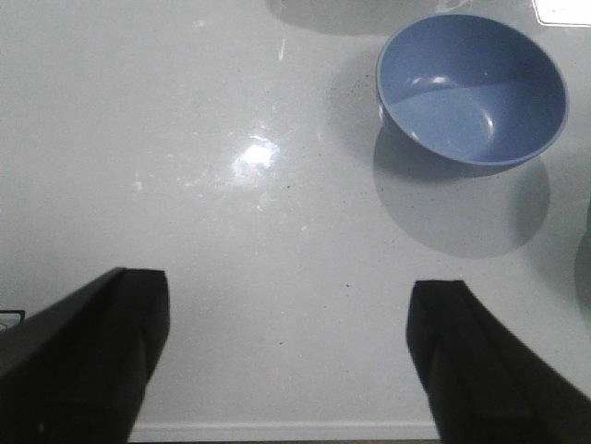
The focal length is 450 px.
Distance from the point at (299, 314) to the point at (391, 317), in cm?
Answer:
About 6.2 cm.
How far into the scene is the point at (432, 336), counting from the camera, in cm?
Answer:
About 9.3 cm.
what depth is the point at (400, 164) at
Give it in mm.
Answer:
About 358 mm.
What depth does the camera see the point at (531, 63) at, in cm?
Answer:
About 34.7 cm.
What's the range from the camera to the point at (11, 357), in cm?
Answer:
About 7.1 cm.
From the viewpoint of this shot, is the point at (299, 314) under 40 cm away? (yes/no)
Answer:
Yes.
